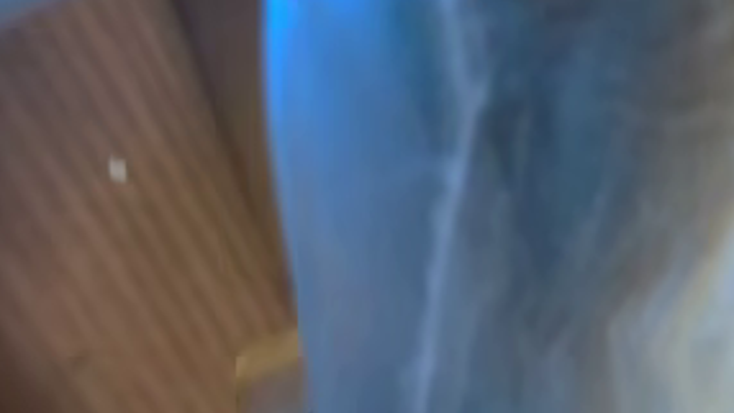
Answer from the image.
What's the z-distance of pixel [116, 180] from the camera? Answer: approx. 8.5 inches
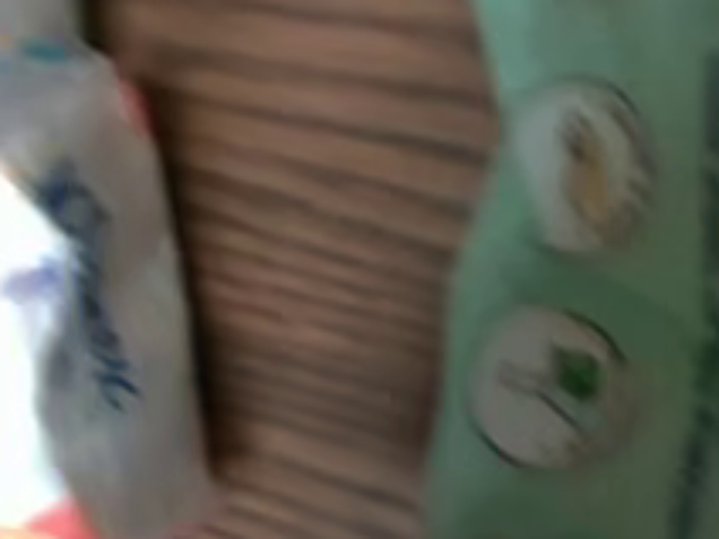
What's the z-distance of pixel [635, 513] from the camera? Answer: approx. 3.4 inches
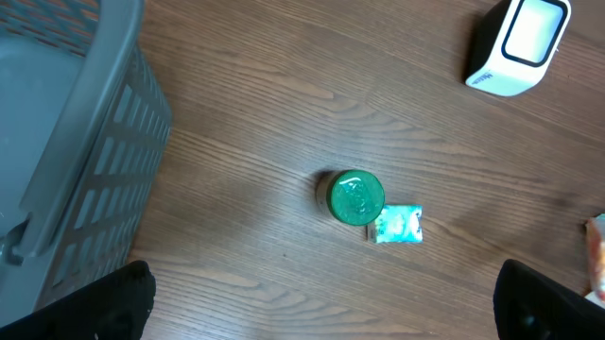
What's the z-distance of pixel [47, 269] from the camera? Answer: approx. 5.4 inches
